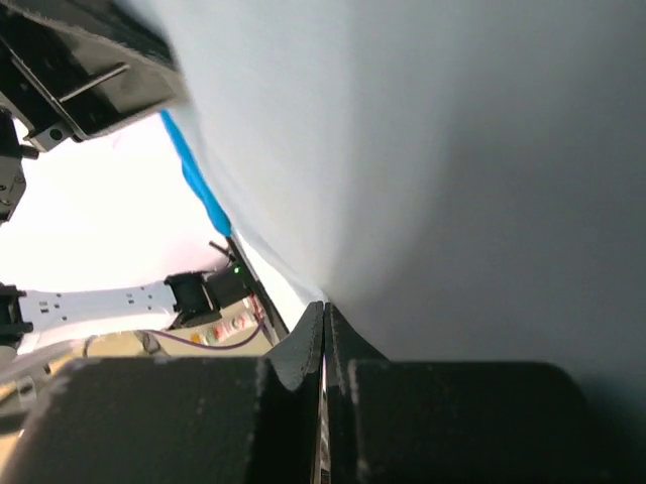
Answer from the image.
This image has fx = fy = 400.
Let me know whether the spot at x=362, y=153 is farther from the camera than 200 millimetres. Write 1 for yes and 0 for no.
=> 0
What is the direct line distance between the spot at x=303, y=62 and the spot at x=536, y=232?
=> Around 86 millimetres, point to point.
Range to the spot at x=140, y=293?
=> I'd say 576 millimetres.
